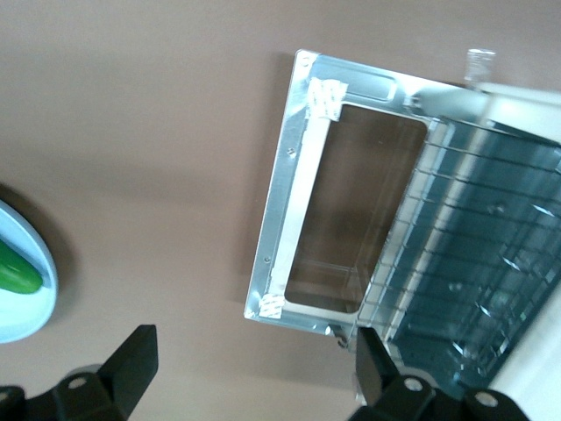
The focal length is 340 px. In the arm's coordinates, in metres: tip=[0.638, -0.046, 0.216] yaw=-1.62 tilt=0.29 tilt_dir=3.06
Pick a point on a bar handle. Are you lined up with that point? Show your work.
Bar handle: pixel (304, 188)
Going straight down, the gripper lands at: (276, 186)
Offset right in the picture ≈ 0.027 m
Offset up in the picture ≈ -0.003 m
Picture right, in the arm's axes = (cos(yaw), sin(yaw)) = (cos(-1.62), sin(-1.62)) = (-0.049, -0.999)
Picture up, in the arm's axes = (-sin(yaw), cos(yaw)) = (0.999, -0.049)
Move = offset right · picture right + offset up · picture up = 0.027 · (-0.049, -0.999) + (-0.003) · (0.999, -0.049) = (-0.004, -0.027) m
Target = tip + move = (0.638, -0.046) + (-0.004, -0.027) = (0.634, -0.073) m
Length of the move = √((-0.004)² + (-0.027)²) = 0.027 m
Lined up (within 0.02 m)? 0.027 ≥ 0.02, so no
